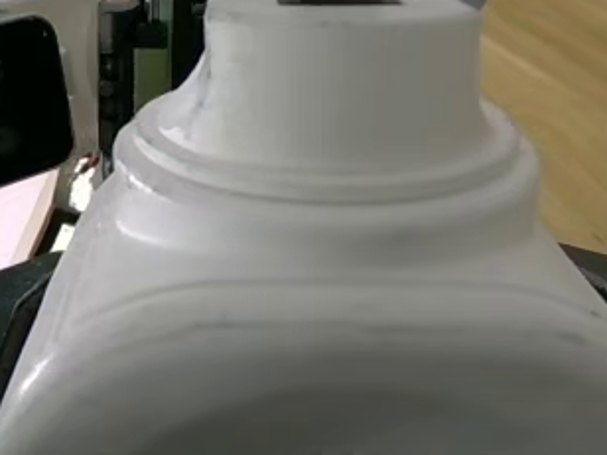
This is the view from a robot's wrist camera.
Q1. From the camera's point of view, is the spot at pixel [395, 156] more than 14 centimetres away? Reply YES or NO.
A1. NO

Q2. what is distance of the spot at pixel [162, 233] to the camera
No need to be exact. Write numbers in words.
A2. six centimetres

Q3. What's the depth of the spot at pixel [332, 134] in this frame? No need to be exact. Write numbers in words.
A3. six centimetres

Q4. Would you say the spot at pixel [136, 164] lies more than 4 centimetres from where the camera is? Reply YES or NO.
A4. YES

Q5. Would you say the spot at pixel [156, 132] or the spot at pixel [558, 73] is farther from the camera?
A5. the spot at pixel [558, 73]

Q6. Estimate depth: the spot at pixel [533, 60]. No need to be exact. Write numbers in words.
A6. fifty-four centimetres

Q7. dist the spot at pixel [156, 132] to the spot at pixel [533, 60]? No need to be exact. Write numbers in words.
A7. fifty-one centimetres

